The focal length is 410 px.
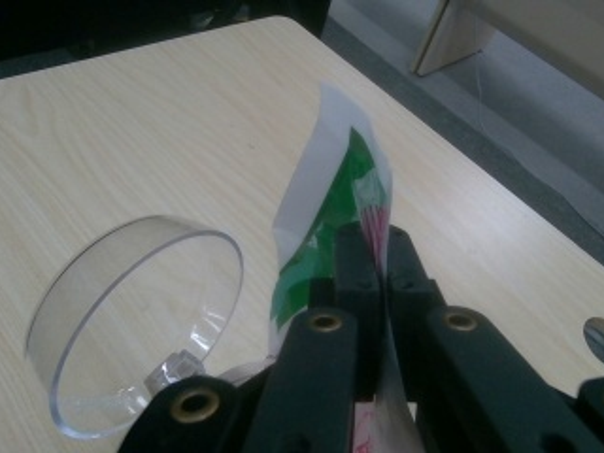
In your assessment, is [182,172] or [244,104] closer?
[182,172]

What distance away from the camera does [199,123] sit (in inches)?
16.08

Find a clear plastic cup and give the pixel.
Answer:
(136, 321)

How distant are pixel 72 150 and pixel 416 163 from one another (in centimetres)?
32.8

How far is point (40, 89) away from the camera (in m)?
0.394

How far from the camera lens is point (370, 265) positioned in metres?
0.089

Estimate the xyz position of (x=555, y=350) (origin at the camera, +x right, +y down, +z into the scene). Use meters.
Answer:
(0.217, 0.106, 0.336)

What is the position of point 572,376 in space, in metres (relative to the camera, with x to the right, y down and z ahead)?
(0.225, 0.125, 0.324)

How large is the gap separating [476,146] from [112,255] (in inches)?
63.52

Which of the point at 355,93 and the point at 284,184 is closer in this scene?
the point at 284,184

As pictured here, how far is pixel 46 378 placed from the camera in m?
0.112

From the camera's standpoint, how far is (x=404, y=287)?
0.080m

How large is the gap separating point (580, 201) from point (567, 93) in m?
0.757

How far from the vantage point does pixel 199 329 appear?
0.177 metres

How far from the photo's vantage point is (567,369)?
32.8 cm

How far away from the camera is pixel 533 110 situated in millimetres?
1762

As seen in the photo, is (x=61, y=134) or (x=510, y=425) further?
(x=61, y=134)

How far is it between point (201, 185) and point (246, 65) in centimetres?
18.9
